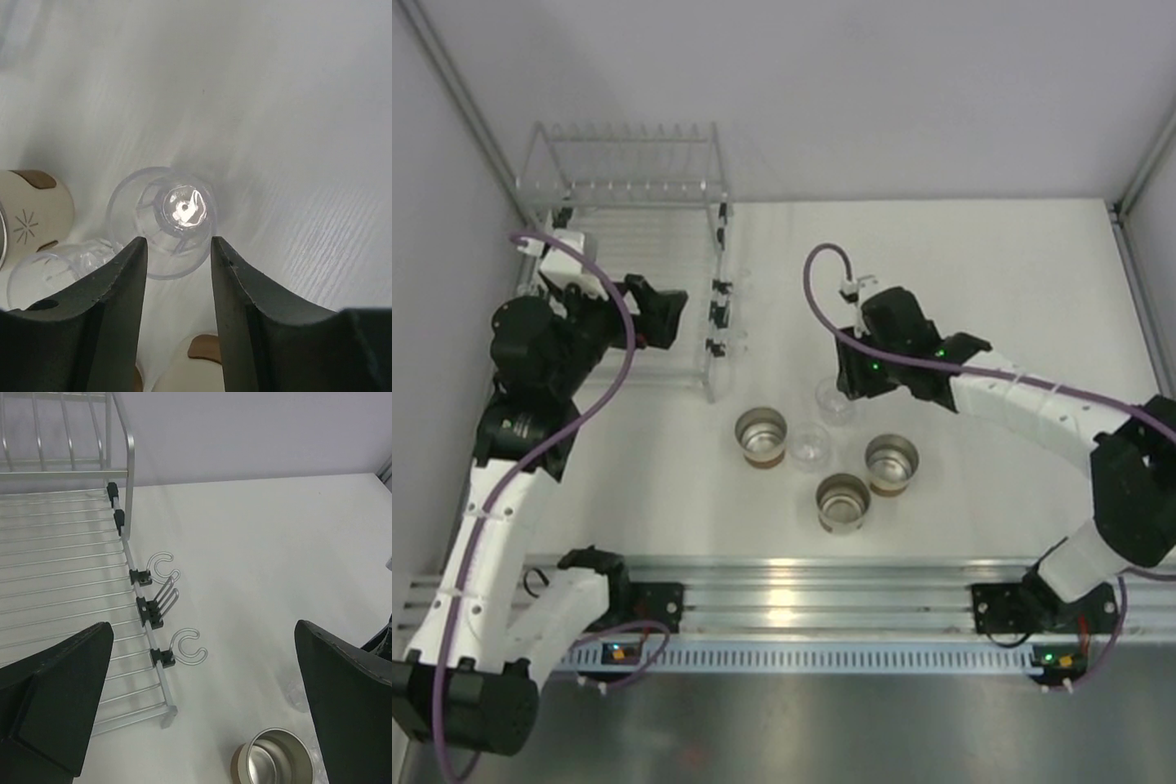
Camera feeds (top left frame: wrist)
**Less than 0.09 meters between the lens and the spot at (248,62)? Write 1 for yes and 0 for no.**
0

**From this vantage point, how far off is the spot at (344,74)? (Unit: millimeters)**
It's roughly 214 millimeters from the lens.

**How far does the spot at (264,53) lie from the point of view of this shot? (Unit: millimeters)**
Estimated at 222 millimeters.

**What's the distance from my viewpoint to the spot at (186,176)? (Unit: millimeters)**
243 millimeters from the camera.

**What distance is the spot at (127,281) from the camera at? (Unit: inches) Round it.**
Its depth is about 4 inches.

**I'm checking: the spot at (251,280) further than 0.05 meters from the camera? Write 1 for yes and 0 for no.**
1

